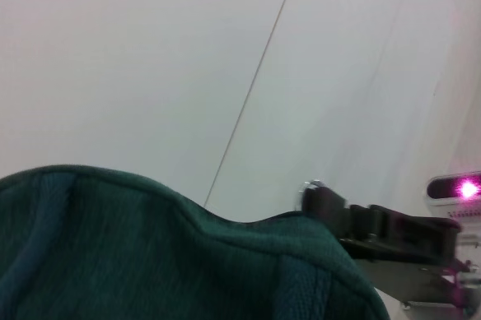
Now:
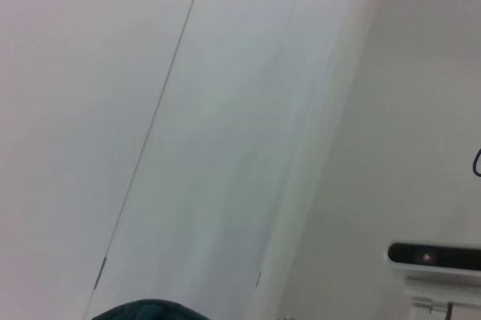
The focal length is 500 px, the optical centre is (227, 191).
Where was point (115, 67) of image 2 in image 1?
[204, 60]
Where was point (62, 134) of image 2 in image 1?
[151, 115]
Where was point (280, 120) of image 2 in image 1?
[380, 140]
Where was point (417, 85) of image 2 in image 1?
out of view
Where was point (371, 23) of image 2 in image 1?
out of view
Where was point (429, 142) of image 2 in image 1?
out of view
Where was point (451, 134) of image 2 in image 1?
out of view
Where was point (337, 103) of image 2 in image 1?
[450, 133]
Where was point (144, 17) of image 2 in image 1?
[233, 16]
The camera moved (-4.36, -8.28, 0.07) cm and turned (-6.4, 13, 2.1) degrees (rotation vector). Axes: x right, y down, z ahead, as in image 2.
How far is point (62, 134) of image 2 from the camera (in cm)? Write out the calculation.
In image 1: (151, 115)
Lens distortion: small
Corrected for the turn = (151, 115) rotated by (6.4, -13, -2.1) degrees = (21, 55)
Parallax in y = 55 - 134 = -79 px
Pixels from centre = 55 - 191 = -136 px
Depth = (focal length * move down - pixels from centre * move ahead) / parallax = (500 * (-8.28) - (-136) * 0.07) / (-79) = (-4140 - (-9.52)) / (-79) = -4130.48 / (-79) = 52.3 cm
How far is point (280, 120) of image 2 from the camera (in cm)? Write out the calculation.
In image 1: (380, 140)
Lens distortion: small
Corrected for the turn = (380, 140) rotated by (6.4, -13, -2.1) degrees = (261, 82)
Parallax in y = 82 - 120 = -38 px
Pixels from centre = 82 - 191 = -109 px
Depth = (focal length * move down - pixels from centre * move ahead) / parallax = (500 * (-8.28) - (-109) * 0.07) / (-38) = (-4140 - (-7.63)) / (-38) = -4132.37 / (-38) = 108.7 cm
